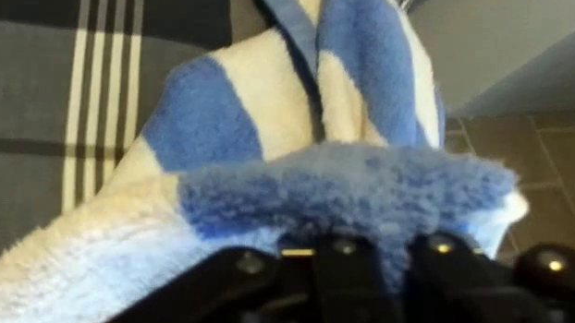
front-most of pixel (385, 87), pixel (335, 313) ... pixel (335, 313)
front-most of pixel (66, 187), pixel (469, 66) ... pixel (66, 187)
distance from camera to the towel at (212, 116) (m) ... 0.365
spatial distance the towel at (212, 116) to pixel (14, 166) (m) ... 0.105
line length pixel (66, 187) to pixel (100, 71) (m) ... 0.072
